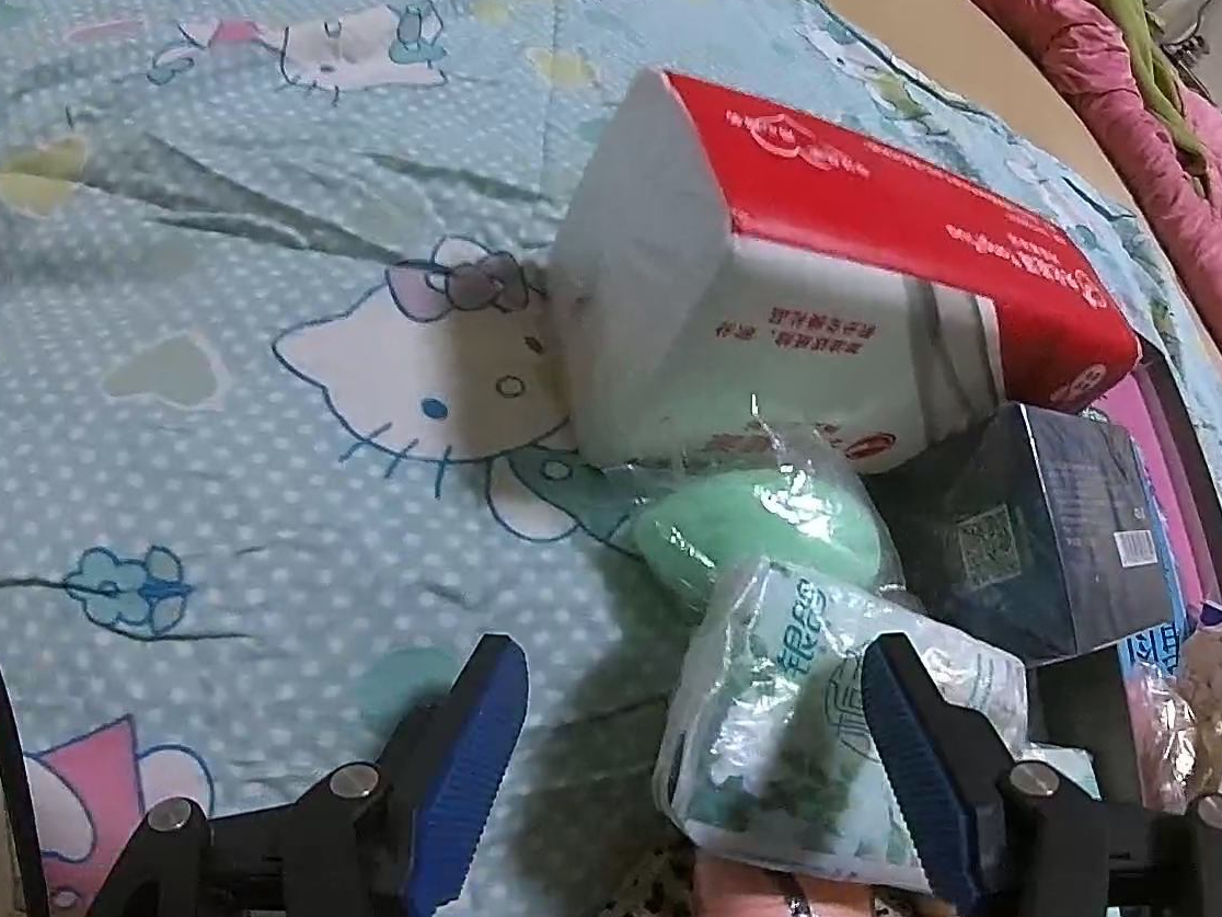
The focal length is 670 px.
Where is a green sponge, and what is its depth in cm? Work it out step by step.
Location: (762, 529)
Opposite edges: (639, 551), (878, 518)
Span in the image = sqrt((878 - 639)**2 + (551 - 518)**2) = 241 px
Physical span ~ 5.9 cm
Depth = focal length * physical span / span in the image = 670 * 5.9 / 241 = 16.4 cm
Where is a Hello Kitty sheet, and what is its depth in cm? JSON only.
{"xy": [160, 387], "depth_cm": 11.6}
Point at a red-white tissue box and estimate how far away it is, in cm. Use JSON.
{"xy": [839, 288], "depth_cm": 12.8}
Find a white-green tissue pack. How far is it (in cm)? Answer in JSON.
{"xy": [795, 726], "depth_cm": 11.3}
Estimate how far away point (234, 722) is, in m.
0.100
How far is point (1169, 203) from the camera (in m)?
0.696
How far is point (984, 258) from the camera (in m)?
0.159
